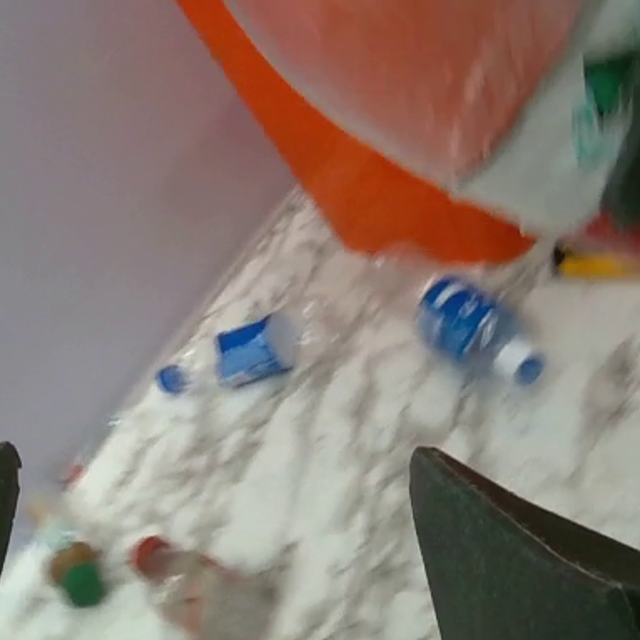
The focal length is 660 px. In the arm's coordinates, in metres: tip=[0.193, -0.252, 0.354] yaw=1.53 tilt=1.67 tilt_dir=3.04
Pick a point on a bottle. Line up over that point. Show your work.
Bottle: pixel (221, 605)
Spot straight below the gripper: below the picture
Gap right in the picture ≈ -0.194 m
Gap up in the picture ≈ 0.141 m
Picture right, in the arm's axes = (cos(yaw), sin(yaw)) = (cos(1.53), sin(1.53)) = (0.041, 0.999)
Picture up, in the arm's axes = (-sin(yaw), cos(yaw)) = (-0.999, 0.041)
Move = gap right × picture right + gap up × picture up = -0.194 × (0.041, 0.999) + 0.141 × (-0.999, 0.041) = (-0.149, -0.188) m
New position = tip + move = (0.193, -0.252) + (-0.149, -0.188) = (0.044, -0.440) m
Distance to move = √((-0.149)² + (-0.188)²) = 0.240 m
Lined up to begin with (within 0.02 m)? 0.240 ≥ 0.02, so no
